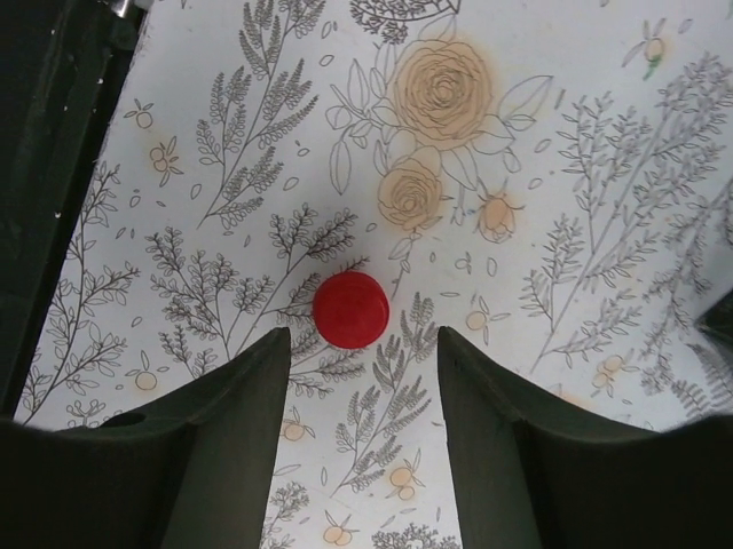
I'm curious how wide the red cap near (349, 302) is. Use mm.
Answer: 31 millimetres.
I'd like the distance from the camera to the red cap near (349, 302). Use mm.
Answer: 184 millimetres.
